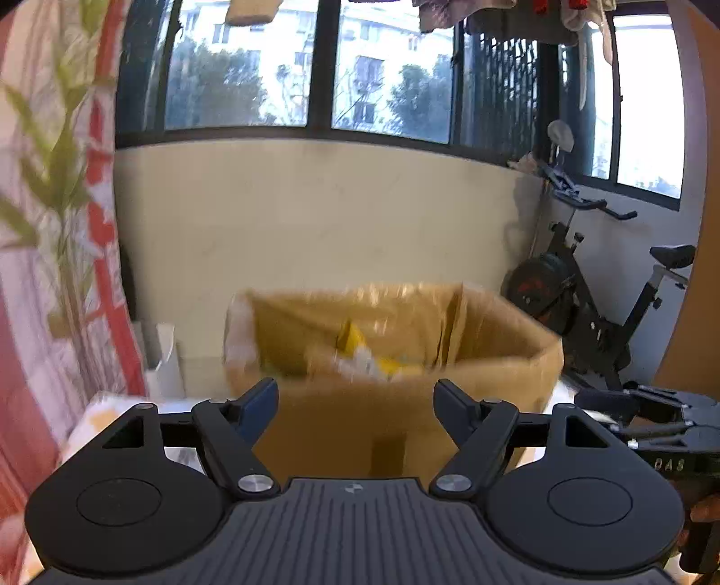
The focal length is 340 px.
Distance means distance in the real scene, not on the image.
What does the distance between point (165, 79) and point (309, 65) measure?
0.67 meters

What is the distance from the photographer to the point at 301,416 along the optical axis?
0.22 metres

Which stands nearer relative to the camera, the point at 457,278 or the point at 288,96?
the point at 288,96

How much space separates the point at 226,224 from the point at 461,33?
5.356 feet

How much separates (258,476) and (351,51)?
5.741 feet

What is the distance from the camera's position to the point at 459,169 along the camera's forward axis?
1.55 meters

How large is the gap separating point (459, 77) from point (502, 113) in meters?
0.40

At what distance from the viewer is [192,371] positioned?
141.0cm

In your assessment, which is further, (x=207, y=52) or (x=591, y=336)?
(x=591, y=336)

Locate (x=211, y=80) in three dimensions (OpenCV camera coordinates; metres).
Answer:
(-0.638, -0.999, 1.157)

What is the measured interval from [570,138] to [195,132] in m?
2.03

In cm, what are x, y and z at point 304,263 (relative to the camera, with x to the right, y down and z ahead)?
(-22.2, -18.0, 147.8)

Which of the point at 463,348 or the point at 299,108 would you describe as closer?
the point at 463,348

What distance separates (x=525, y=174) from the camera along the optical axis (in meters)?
1.67

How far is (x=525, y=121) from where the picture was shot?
174.5 cm

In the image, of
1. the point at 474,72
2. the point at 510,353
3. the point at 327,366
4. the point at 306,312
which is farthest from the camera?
the point at 474,72

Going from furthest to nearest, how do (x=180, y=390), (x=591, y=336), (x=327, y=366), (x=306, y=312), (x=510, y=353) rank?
(x=591, y=336)
(x=180, y=390)
(x=306, y=312)
(x=510, y=353)
(x=327, y=366)

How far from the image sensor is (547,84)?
1.62m

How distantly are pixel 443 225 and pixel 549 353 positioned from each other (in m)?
1.45

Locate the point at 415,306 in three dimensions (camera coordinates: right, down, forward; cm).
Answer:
(8.0, 0.2, 43.7)

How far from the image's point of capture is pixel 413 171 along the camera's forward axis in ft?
4.86

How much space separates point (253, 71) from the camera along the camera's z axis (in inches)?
47.27

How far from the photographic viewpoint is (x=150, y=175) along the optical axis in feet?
3.62
